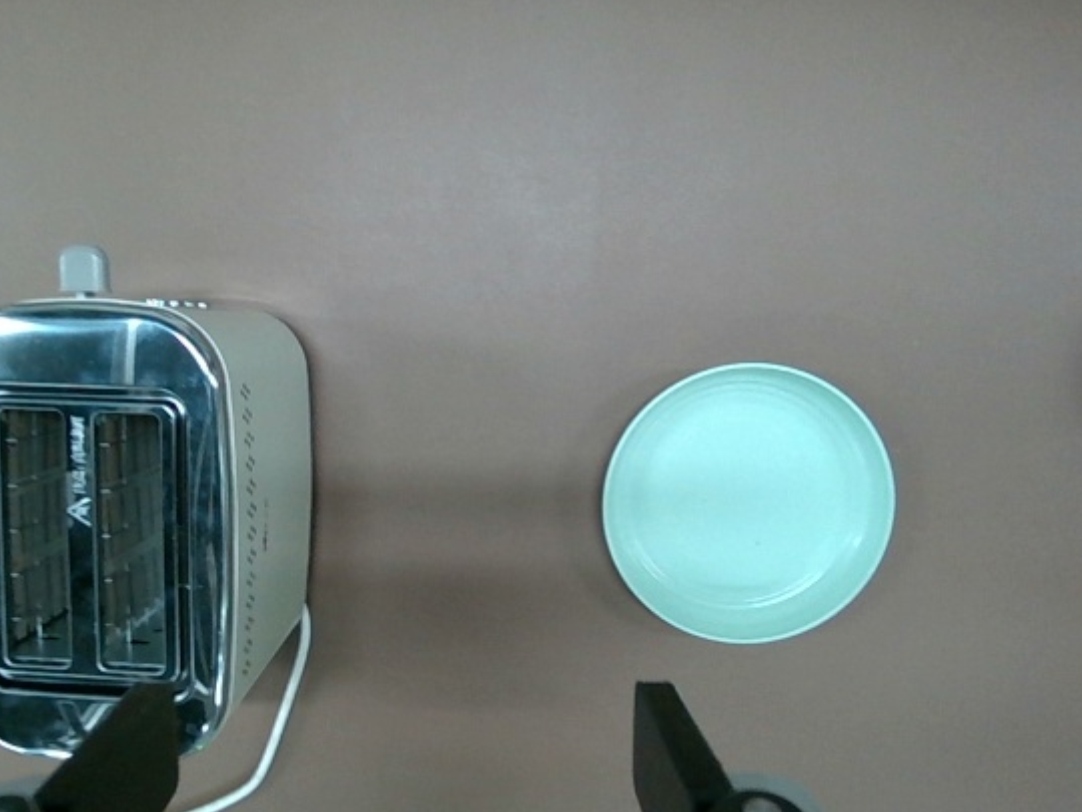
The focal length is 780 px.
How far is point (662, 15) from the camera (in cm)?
52.8
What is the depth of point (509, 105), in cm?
54.2
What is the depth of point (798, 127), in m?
0.530
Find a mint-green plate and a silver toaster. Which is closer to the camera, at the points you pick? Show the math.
Mint-green plate: pixel (748, 500), depth ≈ 55.4 cm
Silver toaster: pixel (121, 516), depth ≈ 42.0 cm
Compare the depths: 42.0 < 55.4
Closer to the camera: silver toaster
